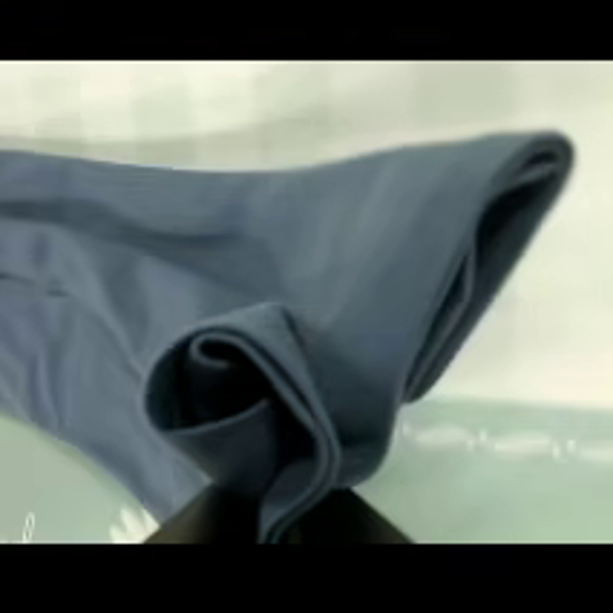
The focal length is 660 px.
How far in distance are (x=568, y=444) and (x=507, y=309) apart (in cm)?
6.2

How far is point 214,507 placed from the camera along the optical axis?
0.143 m

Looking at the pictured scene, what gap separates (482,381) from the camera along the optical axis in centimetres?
29.6

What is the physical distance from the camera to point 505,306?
0.941 feet

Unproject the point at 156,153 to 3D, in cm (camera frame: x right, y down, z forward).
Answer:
(-8.3, -8.5, 36.6)

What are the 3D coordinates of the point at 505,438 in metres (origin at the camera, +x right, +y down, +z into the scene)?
(0.088, 0.059, 0.295)

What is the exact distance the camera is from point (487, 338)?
29.2 cm

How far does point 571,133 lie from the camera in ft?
0.880

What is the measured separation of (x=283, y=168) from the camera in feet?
1.077

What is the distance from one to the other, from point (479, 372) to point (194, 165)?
18.2 centimetres

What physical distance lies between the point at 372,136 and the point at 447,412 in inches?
5.14

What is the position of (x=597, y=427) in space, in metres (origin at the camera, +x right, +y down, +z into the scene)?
(0.119, 0.050, 0.277)

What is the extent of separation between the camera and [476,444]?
302mm

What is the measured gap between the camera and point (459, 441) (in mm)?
305

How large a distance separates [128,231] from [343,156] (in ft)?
0.388

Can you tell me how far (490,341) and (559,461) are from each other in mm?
59

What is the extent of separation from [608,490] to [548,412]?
0.039 meters

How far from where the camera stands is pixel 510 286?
0.285 m
